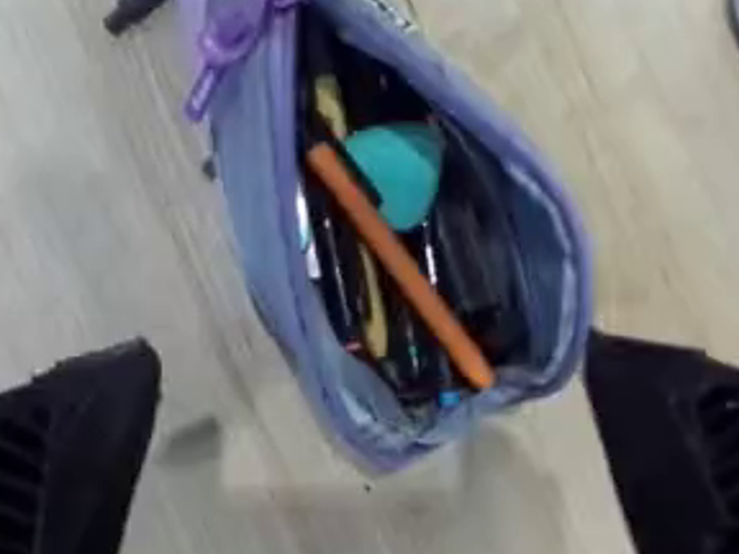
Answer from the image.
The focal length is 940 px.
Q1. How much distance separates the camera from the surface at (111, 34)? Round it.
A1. approx. 39 cm

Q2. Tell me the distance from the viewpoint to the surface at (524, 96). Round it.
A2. approx. 42 cm

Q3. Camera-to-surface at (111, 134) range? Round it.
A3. approx. 38 cm

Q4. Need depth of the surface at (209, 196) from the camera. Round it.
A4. approx. 39 cm

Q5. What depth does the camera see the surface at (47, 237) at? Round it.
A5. approx. 37 cm

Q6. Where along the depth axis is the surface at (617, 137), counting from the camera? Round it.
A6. approx. 42 cm

